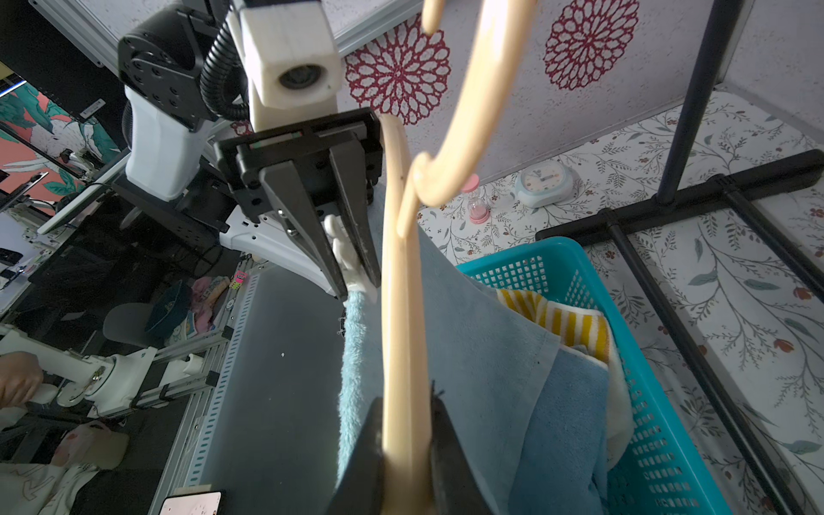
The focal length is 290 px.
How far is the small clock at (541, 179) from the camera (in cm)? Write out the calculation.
Physical size ≈ 9.3 cm
Edges: (536, 163), (550, 204)
Apparent size = √((550 − 536)² + (204 − 163)²) = 43 px
Depth = focal length × physical size / apparent size = 290 × 9.3 / 43 = 62.7 cm
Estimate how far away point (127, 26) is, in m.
0.486
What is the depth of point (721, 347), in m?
0.366
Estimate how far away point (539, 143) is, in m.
0.704
